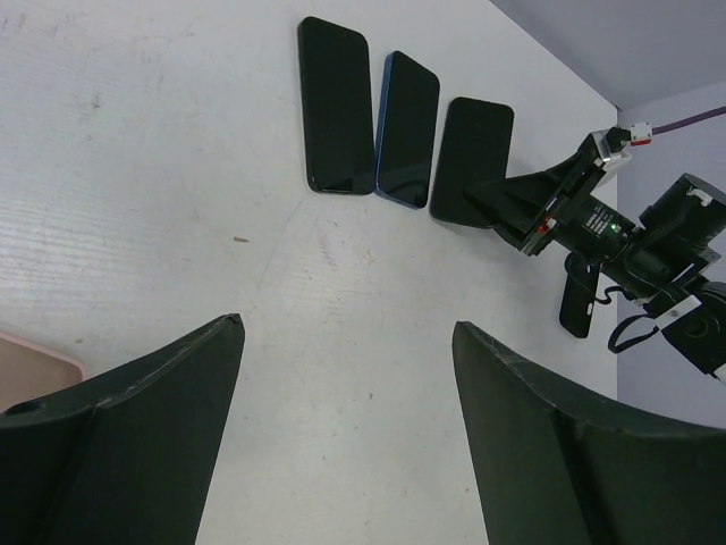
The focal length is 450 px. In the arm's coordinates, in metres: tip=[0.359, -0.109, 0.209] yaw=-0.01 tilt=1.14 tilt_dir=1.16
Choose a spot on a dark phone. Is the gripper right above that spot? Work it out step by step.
Dark phone: at (478, 130)
Spot straight below the gripper: (166, 324)
Offset right in the image ≈ 0.328 m
Offset up in the image ≈ 0.226 m
Image right, in the arm's axes = (cos(yaw), sin(yaw)) = (cos(-0.01), sin(-0.01)) = (1.000, -0.010)
Image up, in the arm's axes = (-sin(yaw), cos(yaw)) = (0.010, 1.000)
Move = offset right × image right + offset up × image up = 0.328 × (1.000, -0.010) + 0.226 × (0.010, 1.000) = (0.330, 0.223) m
Target = tip + move = (0.359, -0.109) + (0.330, 0.223) = (0.689, 0.114) m
Distance to move = √(0.330² + 0.223²) = 0.398 m
Lined up (within 0.02 m)? 0.398 ≥ 0.02, so no
